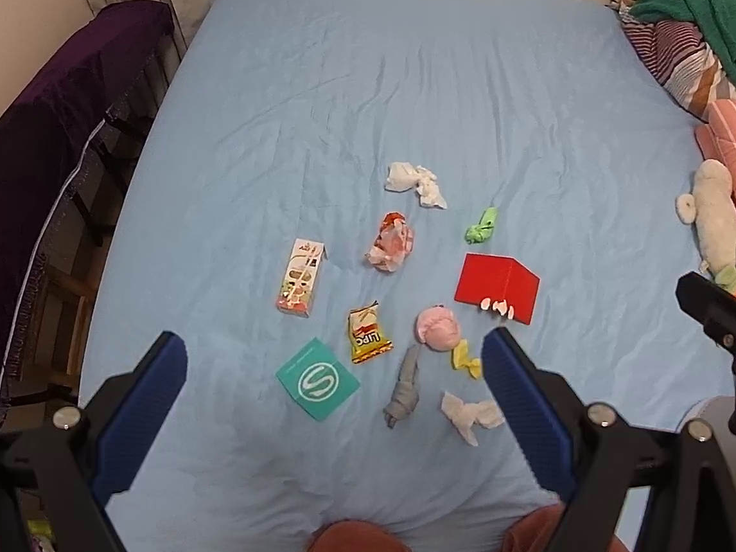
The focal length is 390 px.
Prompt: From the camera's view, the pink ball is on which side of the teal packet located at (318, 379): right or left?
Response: right

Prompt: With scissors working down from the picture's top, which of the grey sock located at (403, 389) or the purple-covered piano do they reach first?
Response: the purple-covered piano

